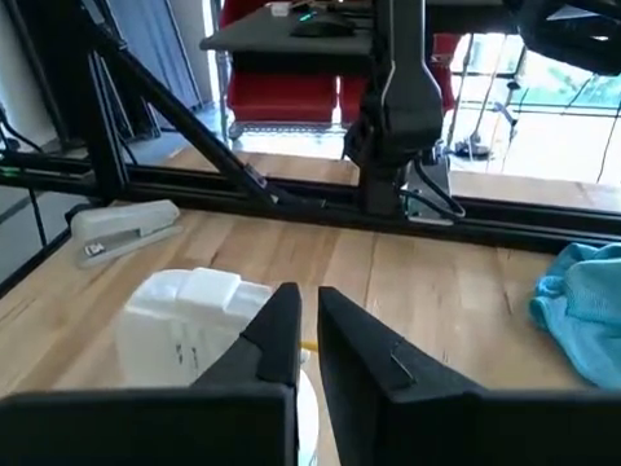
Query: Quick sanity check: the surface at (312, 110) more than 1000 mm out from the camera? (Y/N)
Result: Y
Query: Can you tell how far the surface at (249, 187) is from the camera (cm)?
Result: 50.4 cm
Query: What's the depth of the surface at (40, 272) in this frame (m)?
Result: 0.431 m
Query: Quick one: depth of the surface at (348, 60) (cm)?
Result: 75.9 cm
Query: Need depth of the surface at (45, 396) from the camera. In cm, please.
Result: 3.4 cm
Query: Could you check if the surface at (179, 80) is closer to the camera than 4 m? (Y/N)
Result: Y
